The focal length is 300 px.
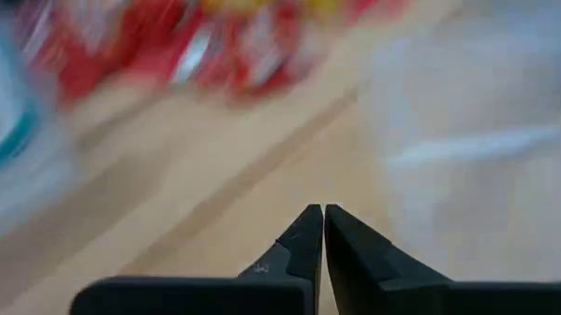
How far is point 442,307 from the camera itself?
0.034 meters

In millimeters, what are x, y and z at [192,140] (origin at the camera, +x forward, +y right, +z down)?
(226, -65, -12)

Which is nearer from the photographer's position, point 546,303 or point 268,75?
point 546,303

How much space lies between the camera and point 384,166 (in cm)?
21.5

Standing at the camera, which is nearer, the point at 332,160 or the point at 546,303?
the point at 546,303

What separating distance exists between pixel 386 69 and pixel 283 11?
0.098 meters

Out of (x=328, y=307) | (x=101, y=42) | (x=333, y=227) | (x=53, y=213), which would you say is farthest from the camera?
(x=101, y=42)

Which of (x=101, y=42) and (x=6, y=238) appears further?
(x=101, y=42)

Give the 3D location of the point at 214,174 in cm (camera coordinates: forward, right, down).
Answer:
(21.4, -4.6, 1.2)

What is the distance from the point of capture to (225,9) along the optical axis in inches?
10.27

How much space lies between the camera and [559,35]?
0.260 meters

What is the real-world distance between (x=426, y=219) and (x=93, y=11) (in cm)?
30.5

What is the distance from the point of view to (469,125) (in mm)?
227

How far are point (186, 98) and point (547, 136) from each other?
27.6 cm

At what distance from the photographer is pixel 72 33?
9.83 inches

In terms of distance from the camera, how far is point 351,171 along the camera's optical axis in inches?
8.41

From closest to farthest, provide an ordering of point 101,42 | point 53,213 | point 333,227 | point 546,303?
point 546,303
point 333,227
point 53,213
point 101,42

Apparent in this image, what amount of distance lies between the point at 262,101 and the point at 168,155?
0.082m

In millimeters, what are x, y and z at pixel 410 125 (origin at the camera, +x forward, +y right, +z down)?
(228, 98, -24)

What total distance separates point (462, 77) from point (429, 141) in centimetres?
7.0

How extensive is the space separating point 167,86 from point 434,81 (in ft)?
0.708

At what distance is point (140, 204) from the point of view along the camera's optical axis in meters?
0.207

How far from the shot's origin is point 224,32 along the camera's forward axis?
0.254 meters
